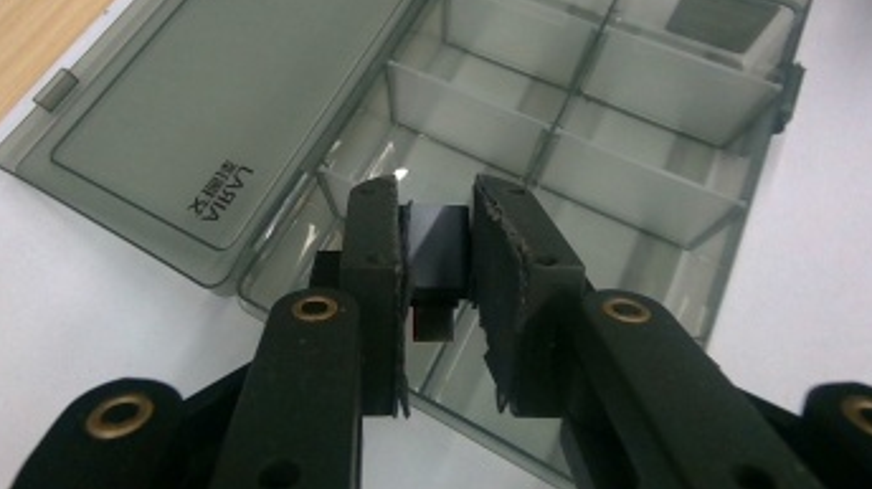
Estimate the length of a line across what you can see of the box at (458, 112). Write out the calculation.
Actual size ≈ 28.3 cm
Opposite edges: (56, 76), (768, 141)
Size in the image = sqrt((768 - 56)^2 + (141 - 76)^2) = 715 px
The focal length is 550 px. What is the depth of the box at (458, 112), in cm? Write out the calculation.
Depth = focal length * actual size / size in the image = 550 * 28.3 / 715 = 21.8 cm
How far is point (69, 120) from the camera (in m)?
0.240
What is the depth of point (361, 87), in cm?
20.2
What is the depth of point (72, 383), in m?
0.201
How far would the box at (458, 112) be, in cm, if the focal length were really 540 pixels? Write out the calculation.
Depth = focal length * actual size / size in the image = 540 * 28.3 / 715 = 21.4 cm
